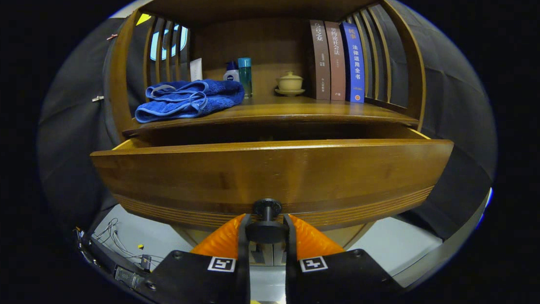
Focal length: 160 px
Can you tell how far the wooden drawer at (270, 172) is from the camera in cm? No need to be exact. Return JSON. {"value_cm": 12}
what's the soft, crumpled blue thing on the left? a blue towel
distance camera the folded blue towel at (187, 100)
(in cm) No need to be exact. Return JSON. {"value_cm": 21}
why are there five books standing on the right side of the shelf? there are actually only three books standing there, not five.
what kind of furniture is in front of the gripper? it's a brown wooden cabinet with an open shelf and a drawer below it.
